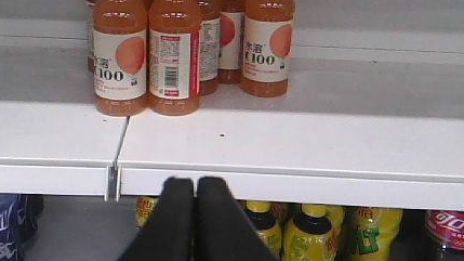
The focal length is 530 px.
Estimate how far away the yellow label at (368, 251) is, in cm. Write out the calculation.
True size ≈ 5.8 cm
Edge pixels: (347, 248), (388, 254)
Size in pixels = √((388 − 347)² + (254 − 248)²) = 41 px
Depth = focal length × true size / size in pixels = 530 × 5.8 / 41 = 75.0 cm
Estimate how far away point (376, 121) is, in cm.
66.1
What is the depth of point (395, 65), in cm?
84.5
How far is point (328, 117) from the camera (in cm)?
66.6
